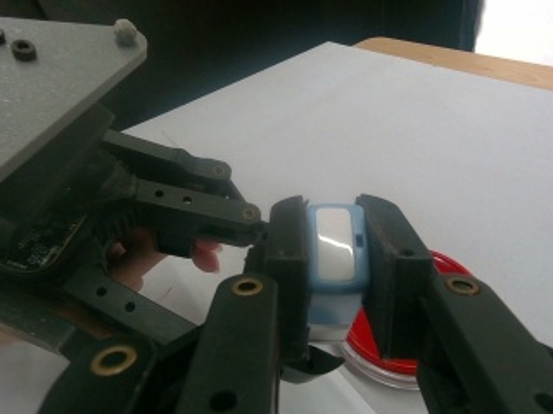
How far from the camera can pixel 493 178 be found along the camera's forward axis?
265mm

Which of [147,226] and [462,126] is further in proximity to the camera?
[462,126]

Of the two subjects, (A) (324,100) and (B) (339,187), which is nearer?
(B) (339,187)

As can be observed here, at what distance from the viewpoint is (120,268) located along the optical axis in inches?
6.78

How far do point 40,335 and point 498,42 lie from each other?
170.0 cm

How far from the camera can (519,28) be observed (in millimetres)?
1306

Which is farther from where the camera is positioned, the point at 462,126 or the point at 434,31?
the point at 434,31

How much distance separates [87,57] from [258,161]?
10.28 inches

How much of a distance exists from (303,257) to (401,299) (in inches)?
0.81

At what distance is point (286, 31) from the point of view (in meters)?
1.09

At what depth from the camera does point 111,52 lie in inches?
3.83

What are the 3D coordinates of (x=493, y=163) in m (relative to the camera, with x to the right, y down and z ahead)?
(0.166, -0.034, 0.278)

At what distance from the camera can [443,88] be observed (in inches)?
15.08

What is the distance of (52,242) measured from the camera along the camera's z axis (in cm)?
11.5

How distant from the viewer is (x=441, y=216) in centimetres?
24.9

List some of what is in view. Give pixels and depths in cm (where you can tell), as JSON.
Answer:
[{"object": "small blue-and-white block", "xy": [332, 249]}, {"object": "red round dish", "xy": [363, 342], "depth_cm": 18.0}]

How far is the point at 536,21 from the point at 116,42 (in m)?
1.62

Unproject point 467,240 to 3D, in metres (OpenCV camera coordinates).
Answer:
(0.120, 0.021, 0.228)
